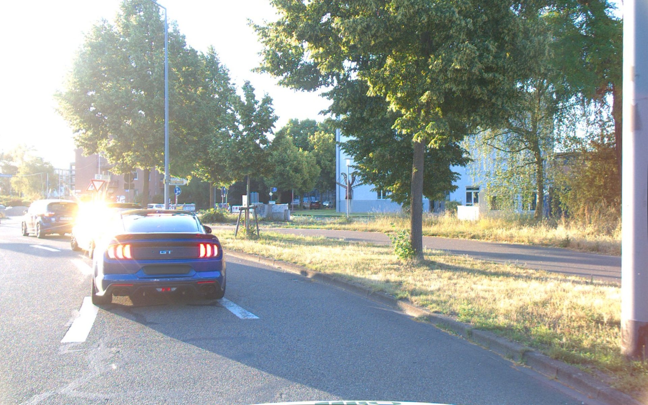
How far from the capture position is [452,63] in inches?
372

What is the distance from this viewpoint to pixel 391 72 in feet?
33.9

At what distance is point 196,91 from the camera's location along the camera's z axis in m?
31.3

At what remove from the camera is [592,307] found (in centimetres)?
661

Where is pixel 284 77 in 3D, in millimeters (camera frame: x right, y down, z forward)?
(-1169, -2995, 14008)

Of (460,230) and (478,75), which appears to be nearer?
(478,75)

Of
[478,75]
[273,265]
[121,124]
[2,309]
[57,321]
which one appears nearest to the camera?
[57,321]

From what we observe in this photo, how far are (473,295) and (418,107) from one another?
4.74 meters

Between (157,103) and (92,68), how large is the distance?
339cm

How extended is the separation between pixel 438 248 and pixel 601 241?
464 cm

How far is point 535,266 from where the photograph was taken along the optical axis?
1165 centimetres

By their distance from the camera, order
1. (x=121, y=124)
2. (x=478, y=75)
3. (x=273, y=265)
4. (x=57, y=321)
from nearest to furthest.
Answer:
1. (x=57, y=321)
2. (x=478, y=75)
3. (x=273, y=265)
4. (x=121, y=124)

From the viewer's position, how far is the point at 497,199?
110 ft

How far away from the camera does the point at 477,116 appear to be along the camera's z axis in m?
10.4

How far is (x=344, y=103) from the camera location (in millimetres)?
13772

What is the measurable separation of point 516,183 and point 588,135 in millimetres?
4419

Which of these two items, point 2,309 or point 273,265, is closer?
point 2,309

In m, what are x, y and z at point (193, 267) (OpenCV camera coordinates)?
(-1.86, 0.89, 7.47)

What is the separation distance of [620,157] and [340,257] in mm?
11632

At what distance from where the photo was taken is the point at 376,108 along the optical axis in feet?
43.8

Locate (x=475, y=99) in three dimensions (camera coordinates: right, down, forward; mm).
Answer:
(3035, -1980, 11349)

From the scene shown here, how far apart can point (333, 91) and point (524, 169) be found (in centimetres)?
1565
